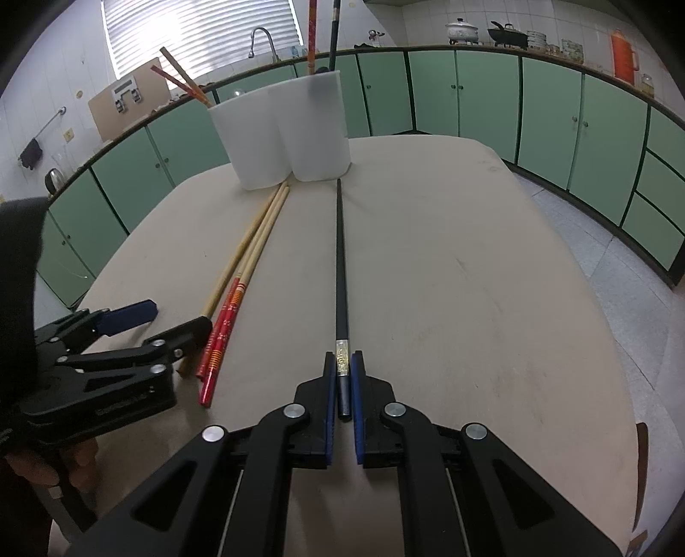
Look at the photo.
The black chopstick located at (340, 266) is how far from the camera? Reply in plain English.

The estimated depth of the black chopstick located at (340, 266) from the camera is 171mm.

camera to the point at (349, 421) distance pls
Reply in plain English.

The point at (349, 421) is at a depth of 108mm.

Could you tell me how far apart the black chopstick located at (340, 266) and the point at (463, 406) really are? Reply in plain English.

The distance from the black chopstick located at (340, 266) to the point at (463, 406) is 113mm.

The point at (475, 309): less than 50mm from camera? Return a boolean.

False

